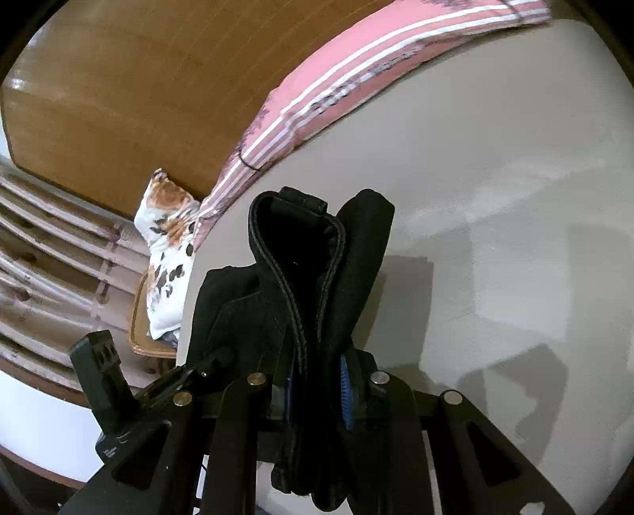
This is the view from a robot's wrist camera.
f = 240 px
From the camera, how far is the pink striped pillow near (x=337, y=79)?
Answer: about 285 mm
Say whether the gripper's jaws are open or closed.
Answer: The gripper is closed around the black fabric.
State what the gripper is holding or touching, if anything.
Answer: Black folded fabric
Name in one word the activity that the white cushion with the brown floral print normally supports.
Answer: Resting
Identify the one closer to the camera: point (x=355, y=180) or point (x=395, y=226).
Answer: point (x=395, y=226)
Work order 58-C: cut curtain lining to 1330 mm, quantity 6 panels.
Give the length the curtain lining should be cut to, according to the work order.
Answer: 1330 mm
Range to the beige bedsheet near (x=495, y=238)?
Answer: about 146 mm
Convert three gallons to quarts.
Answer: 12 quarts
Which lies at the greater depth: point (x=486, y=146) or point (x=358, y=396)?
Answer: point (x=486, y=146)
